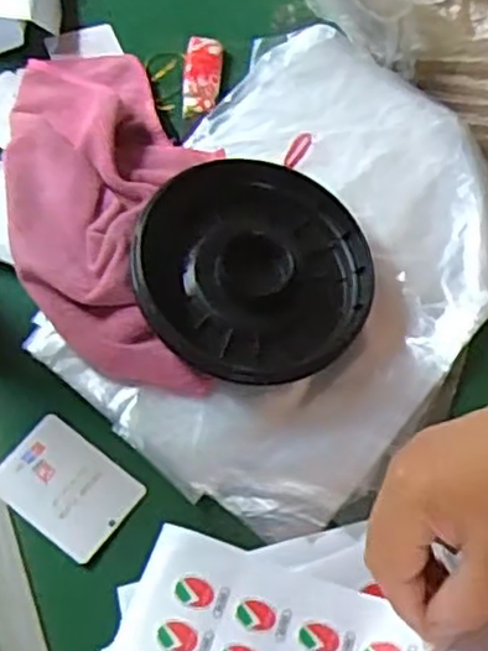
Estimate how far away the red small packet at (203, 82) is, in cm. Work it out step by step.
Opposite edges: (204, 37), (198, 117)
True size ≈ 5.8 cm
Size in the image = √((204 - 198)² + (117 - 37)²) = 80 px
Focal length ≈ 810 px
Depth = focal length · true size / size in the image = 810 · 5.8 / 80 = 58.7 cm
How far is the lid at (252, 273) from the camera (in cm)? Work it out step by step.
Opposite edges: (130, 271), (375, 271)
True size ≈ 14.6 cm
Size in the image = 375 - 130 = 245 px
Depth = focal length · true size / size in the image = 810 · 14.6 / 245 = 48.3 cm
